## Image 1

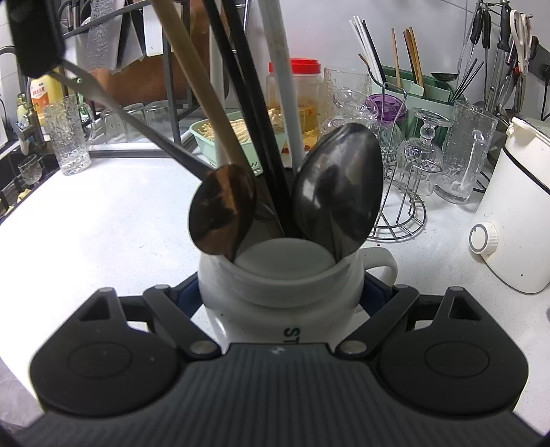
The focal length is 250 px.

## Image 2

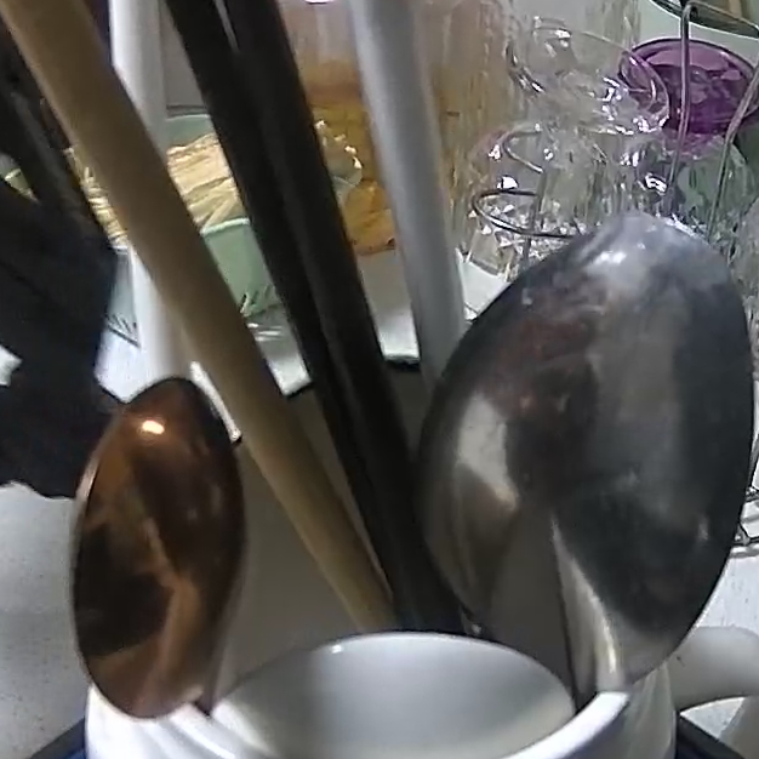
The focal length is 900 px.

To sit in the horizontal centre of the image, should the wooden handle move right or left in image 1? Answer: left
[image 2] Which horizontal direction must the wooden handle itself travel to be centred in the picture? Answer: right
